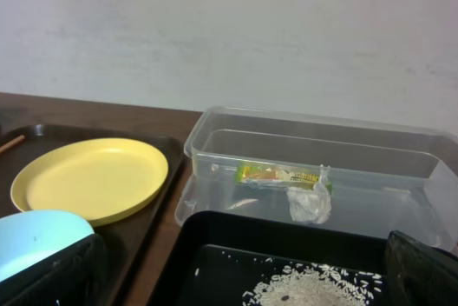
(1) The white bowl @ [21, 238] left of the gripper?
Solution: Yep
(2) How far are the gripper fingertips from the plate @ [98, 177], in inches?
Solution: 13.6 inches
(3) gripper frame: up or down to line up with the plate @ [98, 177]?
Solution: Down
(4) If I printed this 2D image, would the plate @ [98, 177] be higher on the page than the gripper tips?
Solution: Yep
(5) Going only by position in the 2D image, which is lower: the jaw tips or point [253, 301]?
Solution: Point [253, 301]
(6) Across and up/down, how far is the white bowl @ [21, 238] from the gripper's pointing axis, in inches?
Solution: Left by 8.0 inches, then down by 4.2 inches
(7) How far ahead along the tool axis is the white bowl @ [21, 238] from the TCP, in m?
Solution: 0.129 metres
